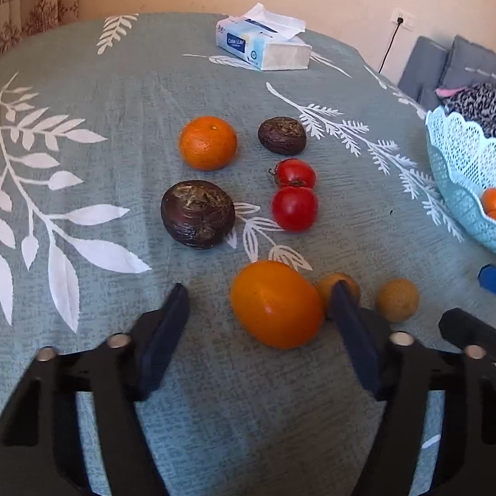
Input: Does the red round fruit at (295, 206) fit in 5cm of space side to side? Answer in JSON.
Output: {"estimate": true}
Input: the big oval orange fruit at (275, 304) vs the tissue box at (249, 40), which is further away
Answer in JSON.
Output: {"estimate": "tissue box"}
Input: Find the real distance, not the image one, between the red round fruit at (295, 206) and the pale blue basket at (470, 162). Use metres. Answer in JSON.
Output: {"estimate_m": 0.301}
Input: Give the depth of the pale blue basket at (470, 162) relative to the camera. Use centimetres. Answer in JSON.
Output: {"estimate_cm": 27.9}
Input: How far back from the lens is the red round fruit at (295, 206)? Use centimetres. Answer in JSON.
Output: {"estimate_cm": 15.7}
